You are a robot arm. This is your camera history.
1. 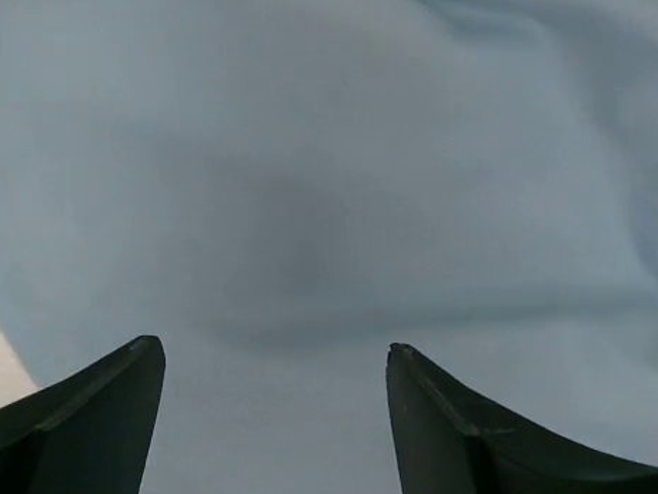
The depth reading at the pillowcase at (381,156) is 0.292 m.
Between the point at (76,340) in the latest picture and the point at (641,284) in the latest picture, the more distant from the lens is the point at (641,284) in the latest picture.
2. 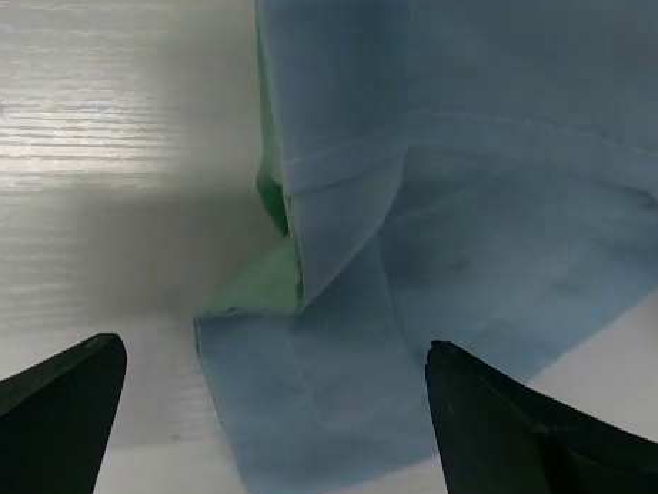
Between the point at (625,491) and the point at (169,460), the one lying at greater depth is the point at (169,460).
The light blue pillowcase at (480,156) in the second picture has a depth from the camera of 0.176 m.
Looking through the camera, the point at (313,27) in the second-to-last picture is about 0.264 m away.
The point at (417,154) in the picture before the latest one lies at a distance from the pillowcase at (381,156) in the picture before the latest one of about 0.019 m.
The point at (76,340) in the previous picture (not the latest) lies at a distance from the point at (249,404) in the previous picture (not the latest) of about 0.101 m.
